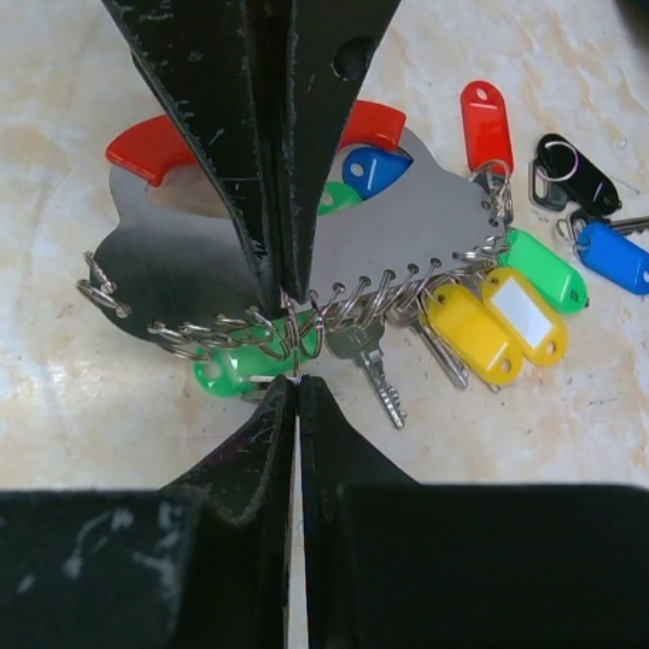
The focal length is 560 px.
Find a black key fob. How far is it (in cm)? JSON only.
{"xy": [567, 166], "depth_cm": 25.0}
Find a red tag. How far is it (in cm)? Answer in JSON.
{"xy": [484, 122], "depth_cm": 24.3}
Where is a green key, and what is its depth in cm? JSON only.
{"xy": [554, 279], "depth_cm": 23.9}
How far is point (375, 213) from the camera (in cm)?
19.4
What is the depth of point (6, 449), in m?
0.169
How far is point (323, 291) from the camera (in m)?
0.174
